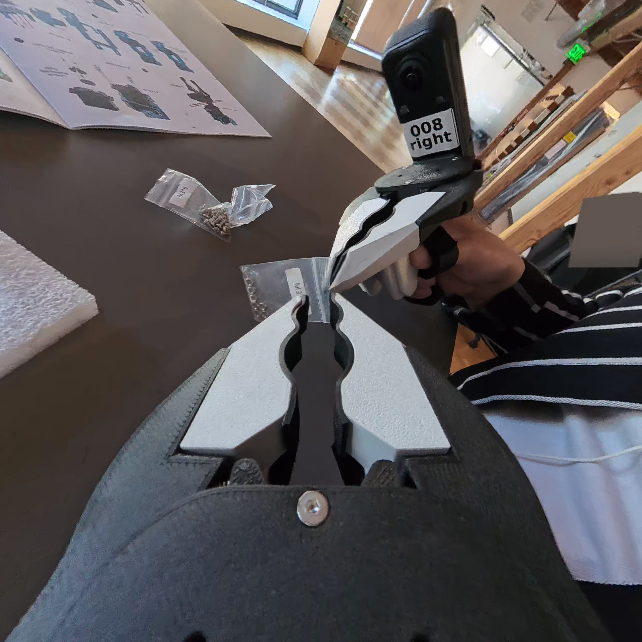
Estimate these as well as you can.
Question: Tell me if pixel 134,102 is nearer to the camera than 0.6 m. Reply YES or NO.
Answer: YES

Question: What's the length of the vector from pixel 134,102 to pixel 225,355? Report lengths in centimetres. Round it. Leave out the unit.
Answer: 29

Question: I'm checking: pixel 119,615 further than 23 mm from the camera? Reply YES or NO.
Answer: YES

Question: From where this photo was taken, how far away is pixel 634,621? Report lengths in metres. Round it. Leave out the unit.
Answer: 0.09

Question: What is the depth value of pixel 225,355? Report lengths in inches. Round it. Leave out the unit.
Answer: 4

